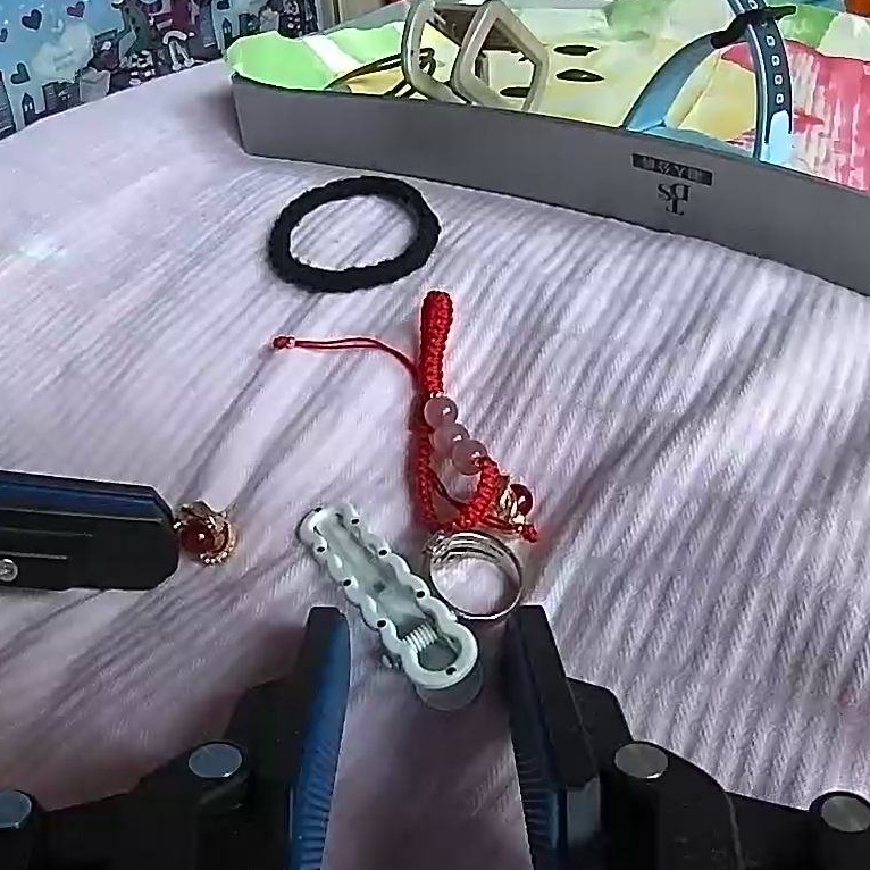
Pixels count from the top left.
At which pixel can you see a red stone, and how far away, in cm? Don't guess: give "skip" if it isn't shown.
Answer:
(203,535), 13.5 centimeters
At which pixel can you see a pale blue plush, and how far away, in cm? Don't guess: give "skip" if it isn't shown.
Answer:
skip
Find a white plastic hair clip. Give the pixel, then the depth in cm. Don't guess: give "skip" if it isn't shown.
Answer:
(383,590), 12.7 centimeters
